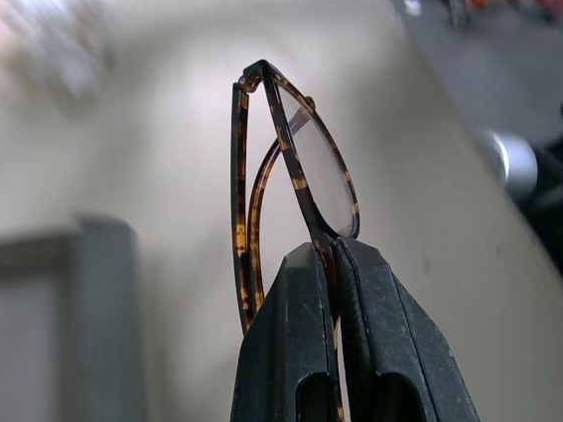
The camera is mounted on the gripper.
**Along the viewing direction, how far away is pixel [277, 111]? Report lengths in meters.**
about 0.115 meters

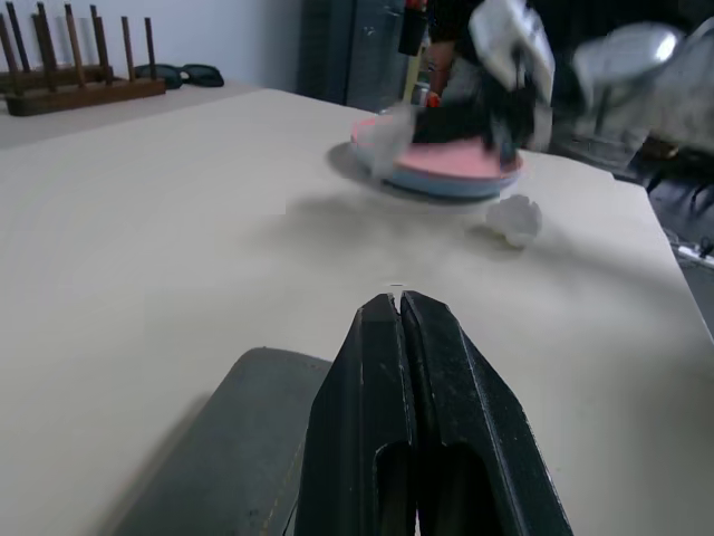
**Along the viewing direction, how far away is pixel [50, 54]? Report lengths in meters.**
about 0.624 meters

